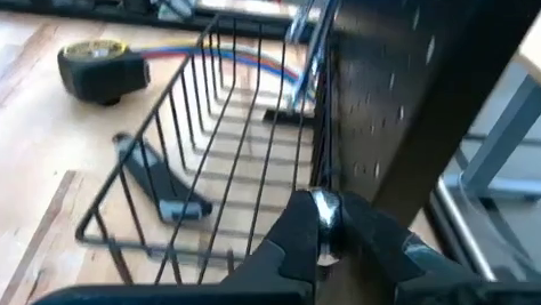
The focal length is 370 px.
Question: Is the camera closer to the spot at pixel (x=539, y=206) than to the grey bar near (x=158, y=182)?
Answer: Nope

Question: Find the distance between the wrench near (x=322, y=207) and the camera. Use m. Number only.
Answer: 0.097

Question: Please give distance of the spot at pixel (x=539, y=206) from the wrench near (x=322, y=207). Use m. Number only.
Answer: 1.721

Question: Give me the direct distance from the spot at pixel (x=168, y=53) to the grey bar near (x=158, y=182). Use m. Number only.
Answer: 0.270

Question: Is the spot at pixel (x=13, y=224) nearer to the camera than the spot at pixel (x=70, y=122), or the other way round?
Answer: spot at pixel (x=13, y=224)

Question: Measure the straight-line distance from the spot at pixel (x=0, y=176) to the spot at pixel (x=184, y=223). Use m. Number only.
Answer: 0.175

